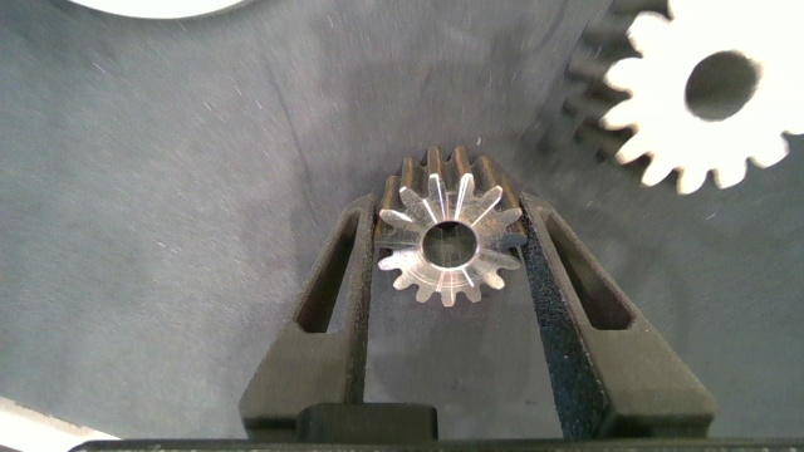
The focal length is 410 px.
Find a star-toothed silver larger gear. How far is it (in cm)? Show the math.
Pixel: (450, 237)
Edges: (451, 158), (451, 305)
Span in the image = 305 − 158 = 147 px
Real span ≈ 4.2 cm
Depth = focal length × real span / span in the image = 410 × 4.2 / 147 = 11.7 cm
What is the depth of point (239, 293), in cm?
15.4
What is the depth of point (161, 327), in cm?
16.3
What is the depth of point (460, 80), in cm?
11.8
